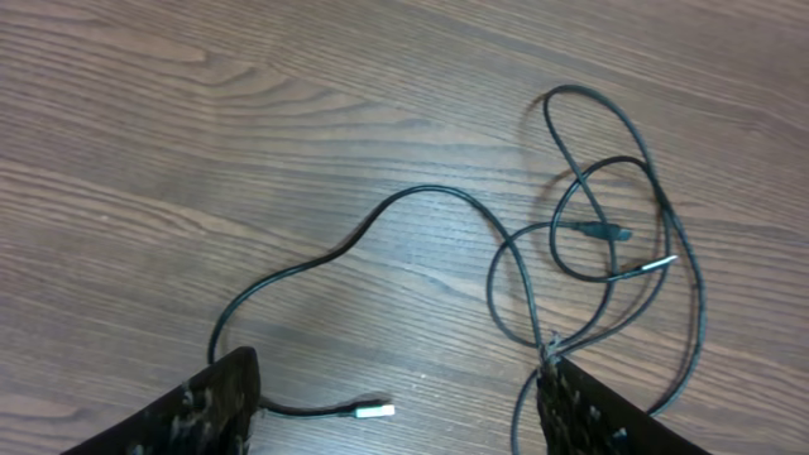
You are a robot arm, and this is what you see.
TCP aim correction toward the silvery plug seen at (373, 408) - left: 2 centimetres; down: 20 centimetres
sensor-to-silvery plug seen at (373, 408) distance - 32 centimetres
